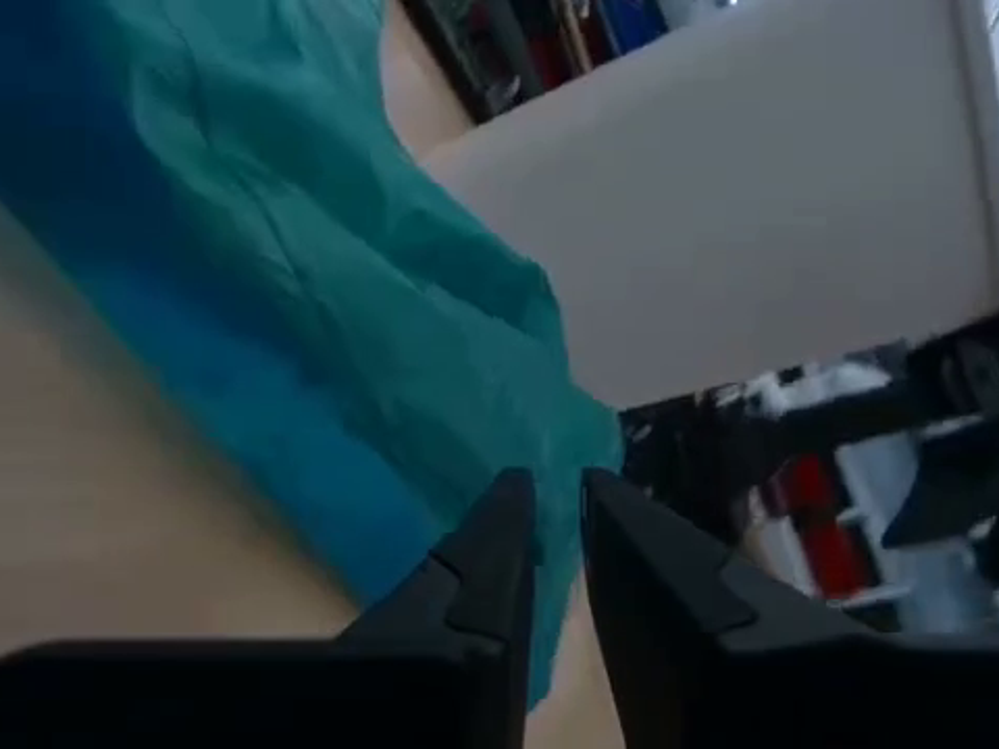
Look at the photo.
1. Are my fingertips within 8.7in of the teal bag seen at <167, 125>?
Yes.
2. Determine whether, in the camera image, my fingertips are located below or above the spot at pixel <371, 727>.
Above.
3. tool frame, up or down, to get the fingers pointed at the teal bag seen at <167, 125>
Up.
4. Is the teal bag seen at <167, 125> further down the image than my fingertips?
No.
